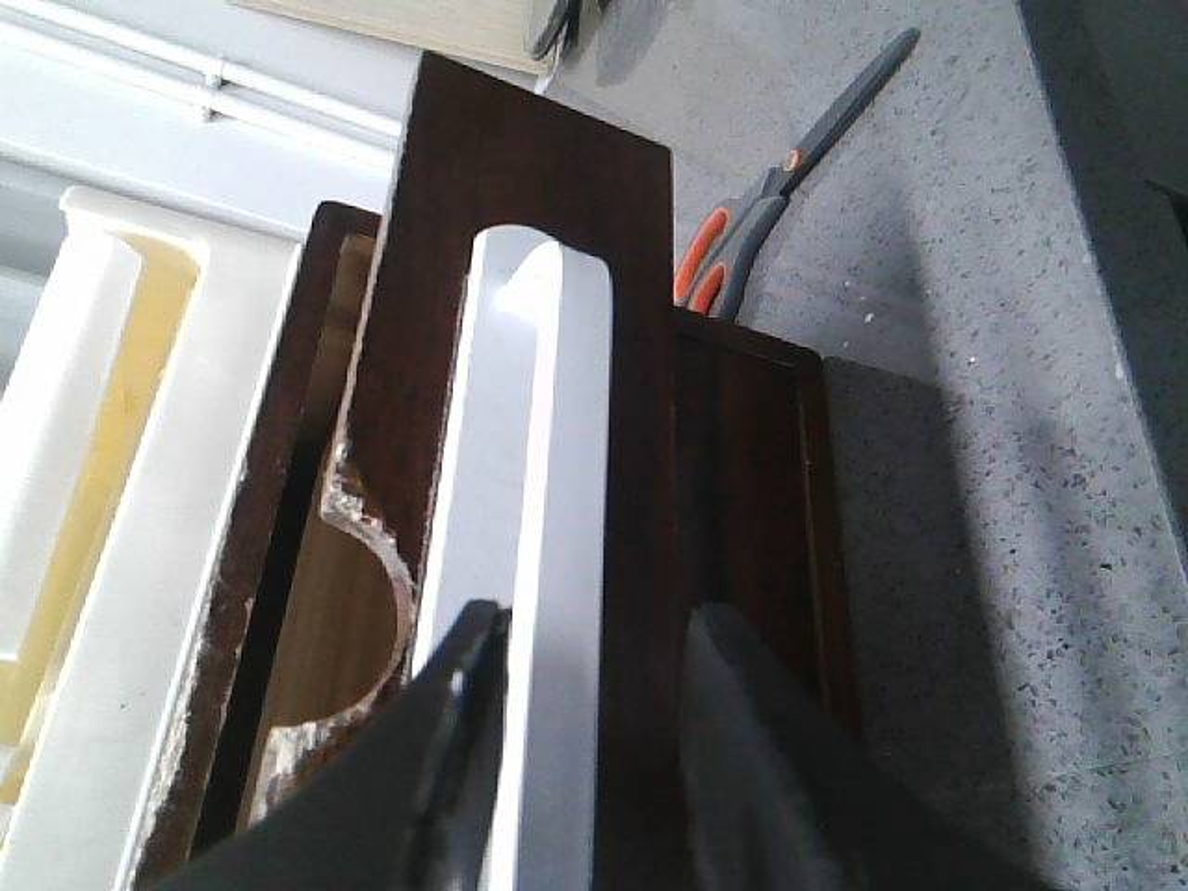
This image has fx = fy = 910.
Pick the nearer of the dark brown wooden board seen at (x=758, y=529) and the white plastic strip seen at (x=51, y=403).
The white plastic strip.

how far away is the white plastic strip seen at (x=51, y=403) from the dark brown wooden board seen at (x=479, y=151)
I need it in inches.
Roughly 5.5 inches.

